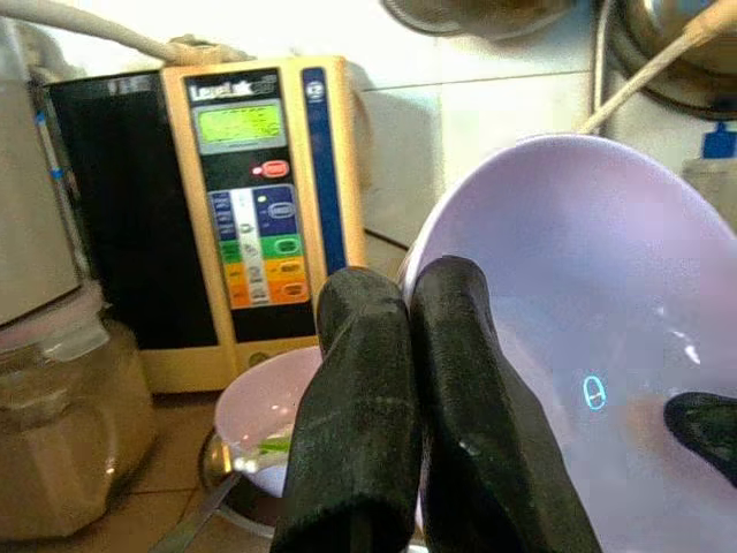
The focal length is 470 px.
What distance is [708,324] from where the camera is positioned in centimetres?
16.1

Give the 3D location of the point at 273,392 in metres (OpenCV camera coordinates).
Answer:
(-0.072, 0.086, 0.345)

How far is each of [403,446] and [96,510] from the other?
13.03 inches

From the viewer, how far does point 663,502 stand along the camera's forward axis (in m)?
0.150

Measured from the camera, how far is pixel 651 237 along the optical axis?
0.532 feet

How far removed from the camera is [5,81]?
275 millimetres

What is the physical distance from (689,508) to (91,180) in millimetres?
418

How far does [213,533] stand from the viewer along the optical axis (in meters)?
0.286

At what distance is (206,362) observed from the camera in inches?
16.01

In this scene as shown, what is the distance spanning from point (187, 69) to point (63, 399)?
9.44 inches

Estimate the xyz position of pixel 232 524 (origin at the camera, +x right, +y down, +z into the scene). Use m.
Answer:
(-0.086, 0.155, 0.289)

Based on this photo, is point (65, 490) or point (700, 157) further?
point (700, 157)

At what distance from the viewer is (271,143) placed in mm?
355

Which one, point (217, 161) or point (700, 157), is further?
point (700, 157)

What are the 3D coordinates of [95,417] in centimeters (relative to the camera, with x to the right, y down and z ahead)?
(-17.9, 9.1, 30.0)

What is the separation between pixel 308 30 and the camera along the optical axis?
0.486m

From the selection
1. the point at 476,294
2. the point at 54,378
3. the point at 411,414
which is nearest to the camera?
the point at 411,414

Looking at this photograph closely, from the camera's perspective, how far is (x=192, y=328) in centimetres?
39.8

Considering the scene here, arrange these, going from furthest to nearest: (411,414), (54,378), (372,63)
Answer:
(372,63) > (54,378) > (411,414)

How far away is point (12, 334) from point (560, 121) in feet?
1.728

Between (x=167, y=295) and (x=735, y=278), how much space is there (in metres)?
0.377

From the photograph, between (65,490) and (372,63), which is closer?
(65,490)
